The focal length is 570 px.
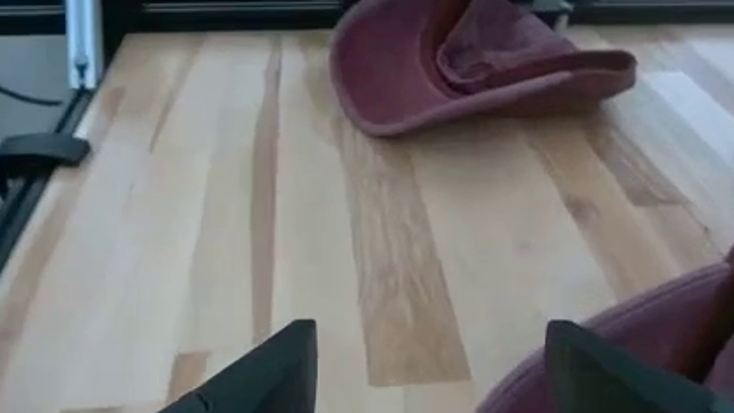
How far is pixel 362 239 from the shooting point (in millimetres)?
324

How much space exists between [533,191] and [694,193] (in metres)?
0.105

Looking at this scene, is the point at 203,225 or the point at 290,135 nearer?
the point at 203,225

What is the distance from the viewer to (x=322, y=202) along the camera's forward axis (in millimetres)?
349

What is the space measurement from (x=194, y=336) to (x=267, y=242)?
7.1 centimetres

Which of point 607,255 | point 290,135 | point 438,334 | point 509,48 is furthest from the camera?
point 509,48

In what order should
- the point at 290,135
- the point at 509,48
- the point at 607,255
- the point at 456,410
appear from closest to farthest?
the point at 456,410 → the point at 607,255 → the point at 290,135 → the point at 509,48

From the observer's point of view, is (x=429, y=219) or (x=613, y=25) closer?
(x=429, y=219)

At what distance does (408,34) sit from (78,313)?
316mm

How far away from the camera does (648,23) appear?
58.7 cm

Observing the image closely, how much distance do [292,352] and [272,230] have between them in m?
0.245

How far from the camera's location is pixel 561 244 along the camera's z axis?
32.3cm

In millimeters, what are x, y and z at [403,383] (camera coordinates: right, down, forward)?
(16, 79, 249)

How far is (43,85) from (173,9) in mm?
134

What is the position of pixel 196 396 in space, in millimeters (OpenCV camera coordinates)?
(-22, 25, 73)

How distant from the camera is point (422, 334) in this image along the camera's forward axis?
27.1 cm

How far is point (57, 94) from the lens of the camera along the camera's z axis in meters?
0.468

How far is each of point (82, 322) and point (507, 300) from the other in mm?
209

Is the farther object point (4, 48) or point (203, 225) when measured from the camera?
point (4, 48)

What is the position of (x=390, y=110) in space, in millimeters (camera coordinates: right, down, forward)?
(18, -69, 420)

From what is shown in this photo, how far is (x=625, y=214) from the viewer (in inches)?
13.61

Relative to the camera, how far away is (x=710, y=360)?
0.657ft

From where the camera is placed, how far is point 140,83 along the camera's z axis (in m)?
0.464
